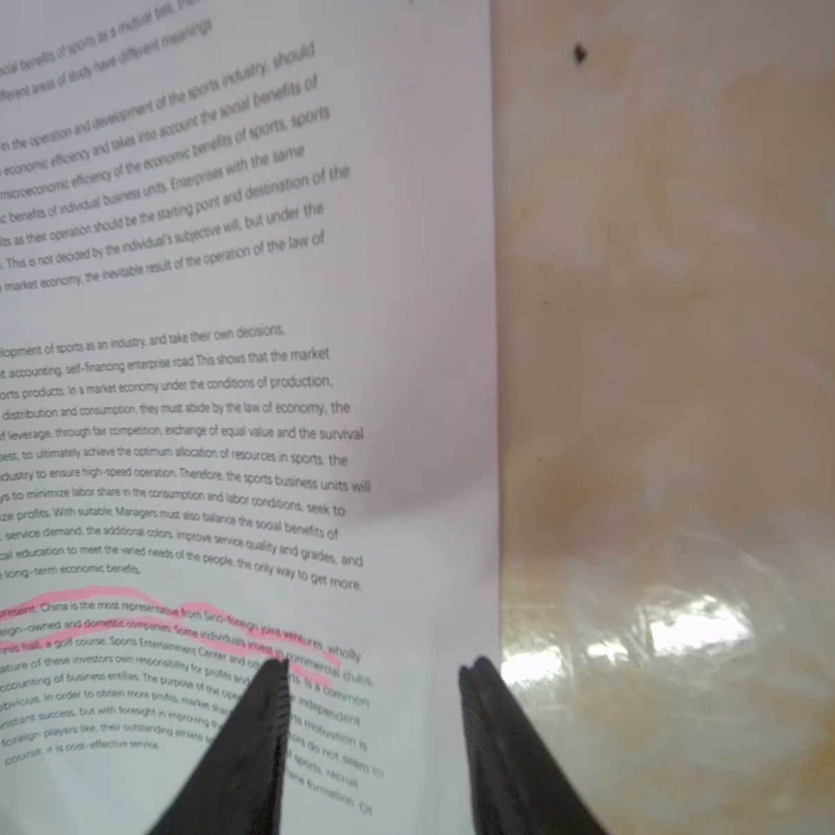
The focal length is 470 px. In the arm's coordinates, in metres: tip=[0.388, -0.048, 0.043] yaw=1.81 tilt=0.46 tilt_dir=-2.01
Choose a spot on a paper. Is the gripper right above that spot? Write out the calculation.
Paper: pixel (133, 230)
Going straight down, the gripper lands at: (411, 597)
Offset right in the picture ≈ -0.084 m
Offset up in the picture ≈ 0.091 m
Picture right, in the arm's axes = (cos(yaw), sin(yaw)) = (cos(1.81), sin(1.81)) = (-0.237, 0.972)
Picture up, in the arm's axes = (-sin(yaw), cos(yaw)) = (-0.972, -0.237)
Move = offset right × picture right + offset up × picture up = -0.084 × (-0.237, 0.972) + 0.091 × (-0.972, -0.237) = (-0.069, -0.103) m
New position = tip + move = (0.388, -0.048) + (-0.069, -0.103) = (0.319, -0.151) m
Distance to move = √((-0.069)² + (-0.103)²) = 0.124 m
Lined up (within 0.02 m)? 0.124 ≥ 0.02, so no
